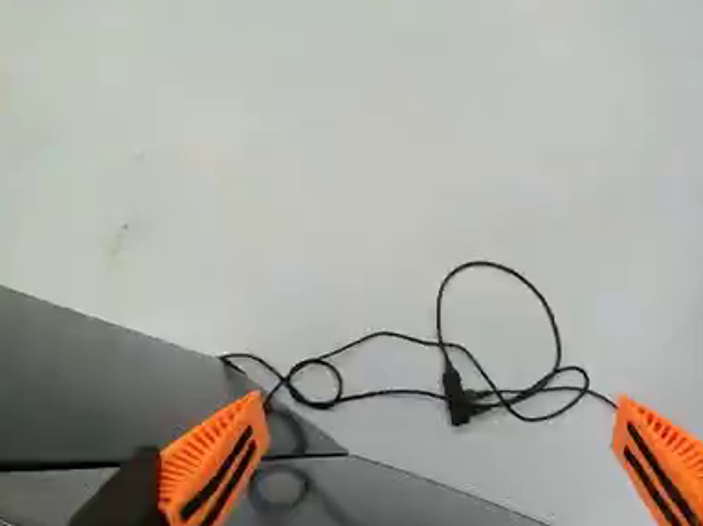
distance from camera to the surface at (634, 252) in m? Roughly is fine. Approx. 0.9 m.
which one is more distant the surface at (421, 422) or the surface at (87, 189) The surface at (87, 189).
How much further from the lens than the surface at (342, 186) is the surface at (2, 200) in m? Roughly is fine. Approx. 0.3 m.
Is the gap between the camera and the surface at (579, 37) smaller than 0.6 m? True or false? False.
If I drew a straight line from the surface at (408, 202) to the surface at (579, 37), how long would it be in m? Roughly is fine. Approx. 0.7 m.
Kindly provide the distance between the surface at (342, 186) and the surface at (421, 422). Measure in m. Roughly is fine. Approx. 0.7 m.
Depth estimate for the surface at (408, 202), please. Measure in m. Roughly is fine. Approx. 1.2 m.
